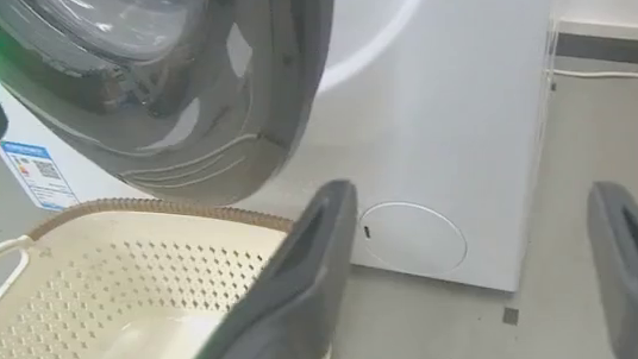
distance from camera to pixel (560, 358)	57 cm.
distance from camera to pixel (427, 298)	65 cm.
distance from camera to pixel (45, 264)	62 cm.
